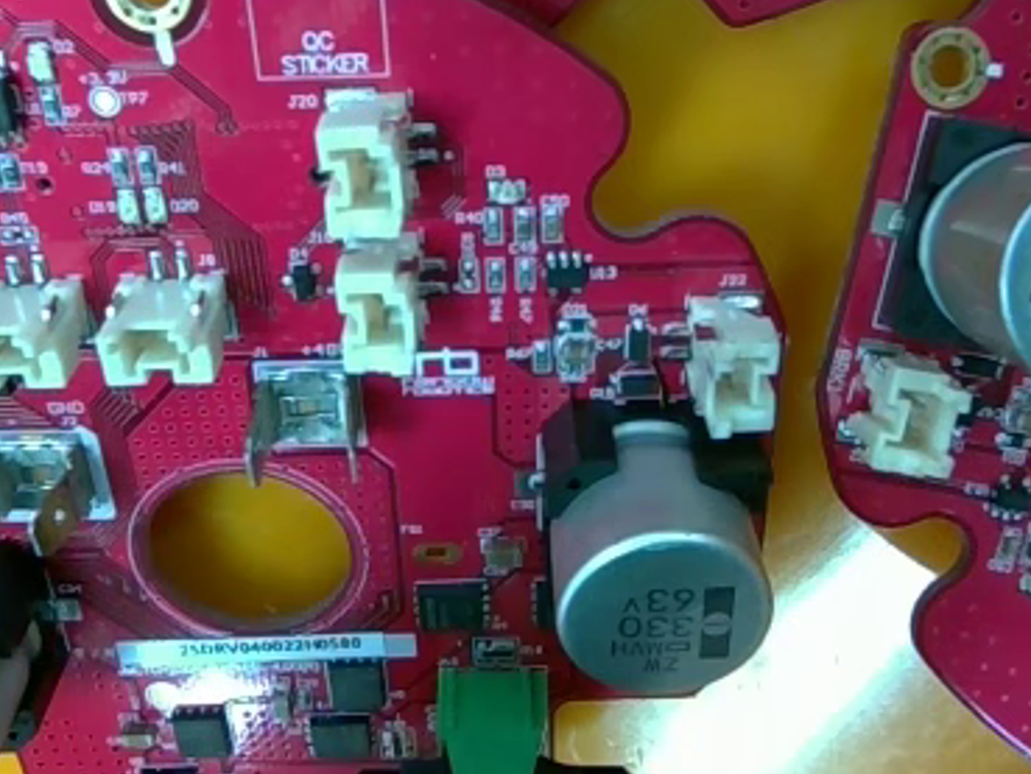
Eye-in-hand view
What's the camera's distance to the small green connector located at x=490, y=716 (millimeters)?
95
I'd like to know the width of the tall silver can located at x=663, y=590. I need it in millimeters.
15
